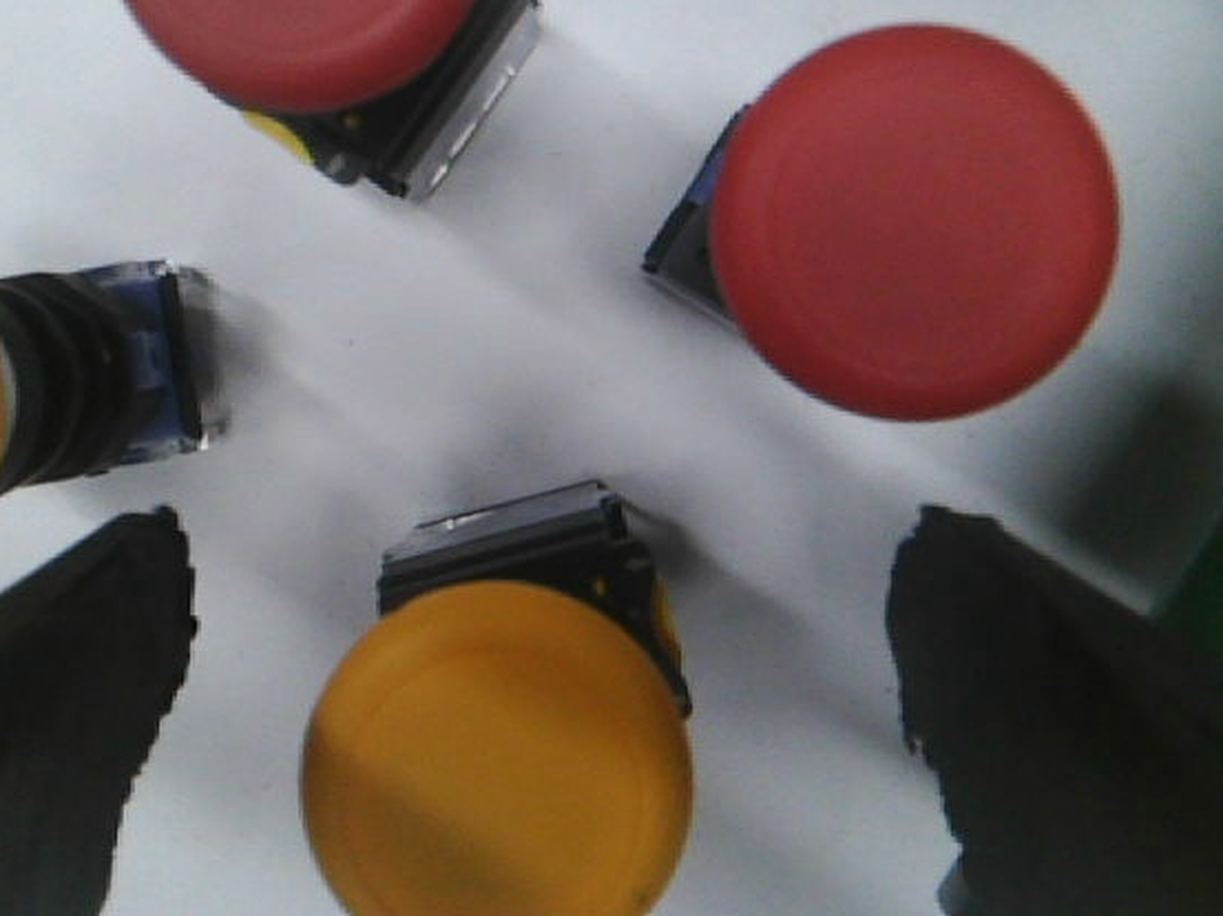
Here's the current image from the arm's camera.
Is it true or false that the domed yellow-orange button at (496, 762) lies on the side of the red button at (914, 213) opposite the right? true
To push the red button at (914, 213) closer to the domed yellow-orange button at (496, 762), which way in the camera image should the gripper shove it, left or right? left
Cropping slivers off the image's lower edge, which object is lost sooner, the red button at (914, 213) or the domed yellow-orange button at (496, 762)? the domed yellow-orange button
